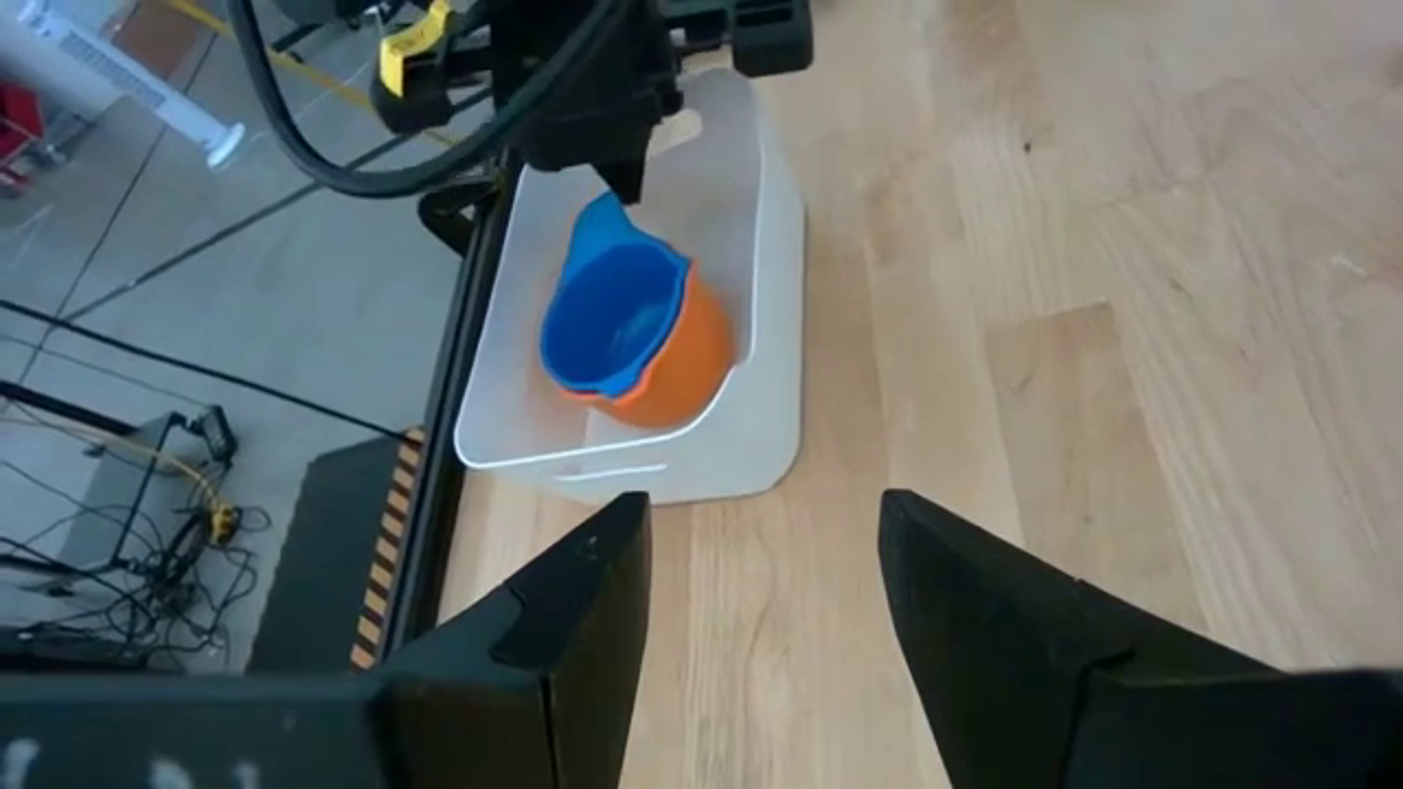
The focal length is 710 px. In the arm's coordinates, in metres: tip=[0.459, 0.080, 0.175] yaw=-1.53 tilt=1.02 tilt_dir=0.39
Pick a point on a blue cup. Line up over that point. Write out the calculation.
Blue cup: at (610, 323)
Where the gripper would land: (994, 708)
Error right in the image ~ -0.138 m
Error up in the image ~ 0.188 m
Image right, in the arm's axes = (cos(yaw), sin(yaw)) = (cos(-1.53), sin(-1.53)) = (0.041, -0.999)
Image up, in the arm's axes = (-sin(yaw), cos(yaw)) = (0.999, 0.041)
Move = error right * image right + error up * image up = -0.138 * (0.041, -0.999) + 0.188 * (0.999, 0.041) = (0.182, 0.146) m
Target = tip + move = (0.459, 0.080) + (0.182, 0.146) = (0.641, 0.226) m
Length of the move = sqrt(0.182**2 + 0.146**2) = 0.233 m
Already lined up (within 0.02 m)? 0.233 >= 0.02, so no
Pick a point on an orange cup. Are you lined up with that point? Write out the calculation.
Orange cup: at (685, 378)
Where the gripper would land: (994, 708)
Error right in the image ~ -0.095 m
Error up in the image ~ 0.141 m
Image right, in the arm's axes = (cos(yaw), sin(yaw)) = (cos(-1.53), sin(-1.53)) = (0.041, -0.999)
Image up, in the arm's axes = (-sin(yaw), cos(yaw)) = (0.999, 0.041)
Move = error right * image right + error up * image up = -0.095 * (0.041, -0.999) + 0.141 * (0.999, 0.041) = (0.137, 0.101) m
Target = tip + move = (0.459, 0.080) + (0.137, 0.101) = (0.596, 0.181) m
Length of the move = sqrt(0.137**2 + 0.101**2) = 0.170 m
Lined up (within 0.02 m)? 0.170 >= 0.02, so no
